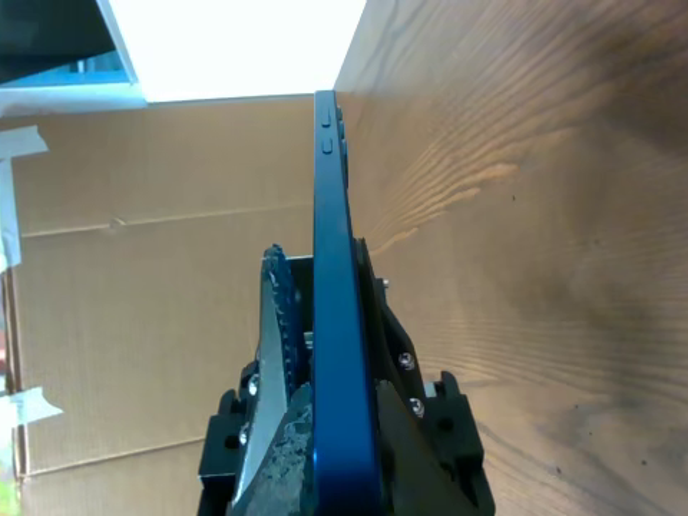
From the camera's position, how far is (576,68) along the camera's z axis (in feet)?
1.021

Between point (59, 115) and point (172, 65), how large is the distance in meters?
0.216

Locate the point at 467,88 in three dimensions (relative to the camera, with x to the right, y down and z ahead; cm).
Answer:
(11.8, -16.1, 44.3)

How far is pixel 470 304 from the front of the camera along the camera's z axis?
1.585 ft

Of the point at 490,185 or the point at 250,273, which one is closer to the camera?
the point at 490,185

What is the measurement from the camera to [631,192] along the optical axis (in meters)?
0.283

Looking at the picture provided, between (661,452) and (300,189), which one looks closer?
(661,452)

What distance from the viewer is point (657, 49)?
0.838 ft

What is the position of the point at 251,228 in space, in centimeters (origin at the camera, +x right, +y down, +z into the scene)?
(-15.9, -5.1, 79.8)

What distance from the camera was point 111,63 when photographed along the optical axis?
2.470ft

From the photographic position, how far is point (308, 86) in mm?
851

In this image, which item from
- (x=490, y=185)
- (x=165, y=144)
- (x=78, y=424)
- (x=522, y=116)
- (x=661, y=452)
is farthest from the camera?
(x=165, y=144)

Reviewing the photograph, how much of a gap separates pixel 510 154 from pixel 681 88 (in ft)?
0.493

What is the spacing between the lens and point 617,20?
0.912 ft

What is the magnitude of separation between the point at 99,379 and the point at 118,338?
0.066 metres

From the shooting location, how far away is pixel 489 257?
440 millimetres

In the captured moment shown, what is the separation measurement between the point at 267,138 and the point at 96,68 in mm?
301

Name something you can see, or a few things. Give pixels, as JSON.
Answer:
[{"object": "blue phone", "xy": [340, 215]}]
